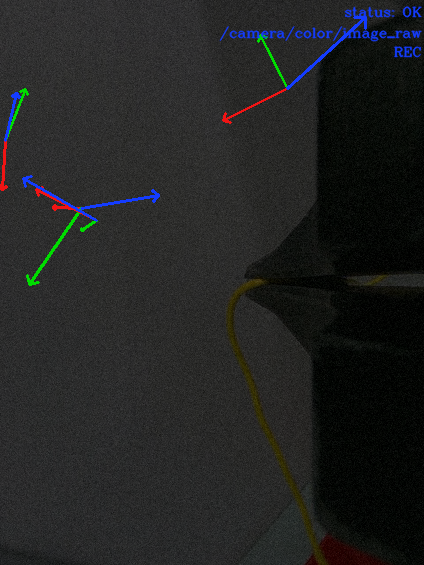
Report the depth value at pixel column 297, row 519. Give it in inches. It's 29.0 inches away.
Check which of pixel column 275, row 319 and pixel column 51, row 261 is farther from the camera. It would be pixel column 275, row 319.
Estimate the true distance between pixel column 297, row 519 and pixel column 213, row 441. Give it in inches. Somewhere around 10.7 inches.
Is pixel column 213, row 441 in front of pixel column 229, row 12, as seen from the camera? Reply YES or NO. NO
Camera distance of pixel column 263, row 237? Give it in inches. Maybe 22.7 inches.
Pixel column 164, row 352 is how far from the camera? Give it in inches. Somewhere near 23.9 inches.
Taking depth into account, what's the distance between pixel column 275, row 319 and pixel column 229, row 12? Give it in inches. Just about 18.7 inches.
